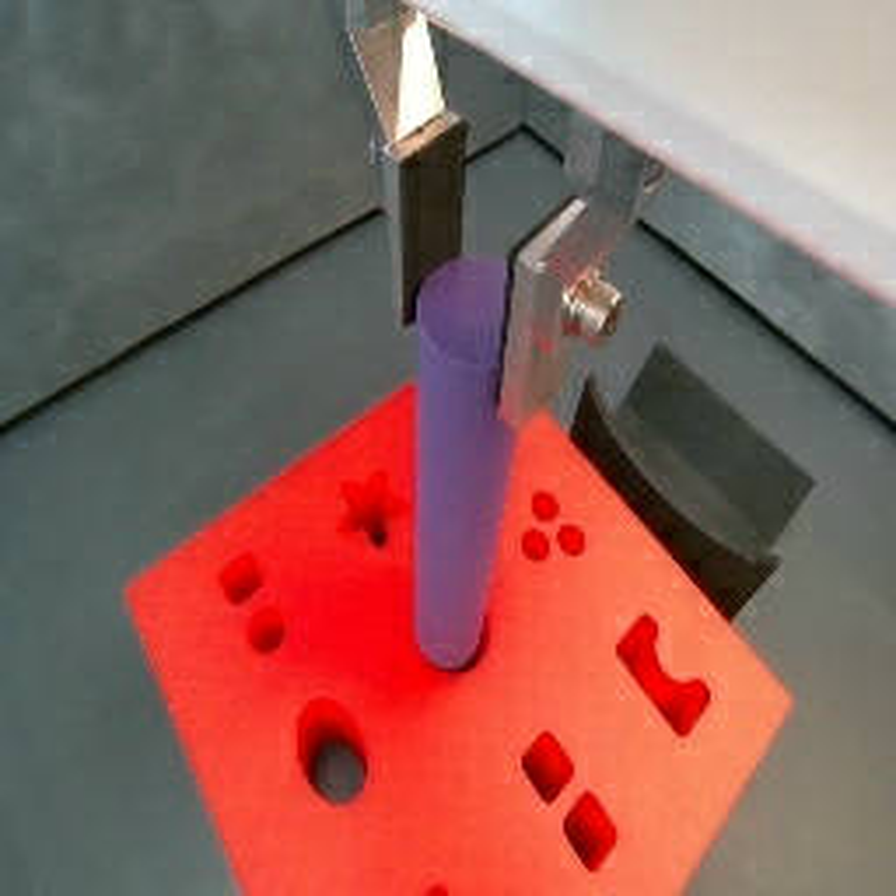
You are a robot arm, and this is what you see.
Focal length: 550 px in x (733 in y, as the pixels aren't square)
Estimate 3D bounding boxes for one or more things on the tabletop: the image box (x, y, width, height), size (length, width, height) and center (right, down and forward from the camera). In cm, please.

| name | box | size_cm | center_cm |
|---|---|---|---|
| black curved plastic part | [570, 346, 242, 274] | [11.7, 10.3, 6.4] | [14.9, 0.9, 34.0] |

